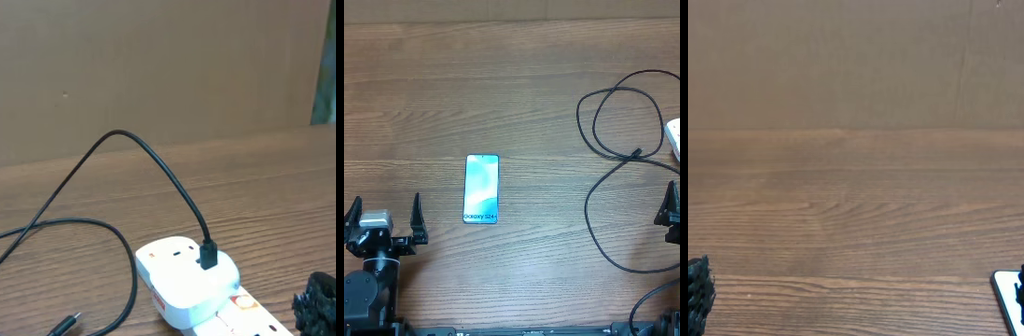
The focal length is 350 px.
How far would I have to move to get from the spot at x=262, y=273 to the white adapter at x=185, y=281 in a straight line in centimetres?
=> 11.4 cm.
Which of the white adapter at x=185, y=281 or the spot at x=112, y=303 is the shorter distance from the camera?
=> The white adapter at x=185, y=281.
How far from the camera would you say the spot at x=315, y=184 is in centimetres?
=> 51.2 cm.
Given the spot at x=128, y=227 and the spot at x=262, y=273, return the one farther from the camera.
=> The spot at x=128, y=227.
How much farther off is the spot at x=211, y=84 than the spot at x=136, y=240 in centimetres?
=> 22.9 cm.
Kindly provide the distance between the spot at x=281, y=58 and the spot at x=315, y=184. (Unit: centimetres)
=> 26.1 cm.
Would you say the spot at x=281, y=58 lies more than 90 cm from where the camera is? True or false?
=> False.
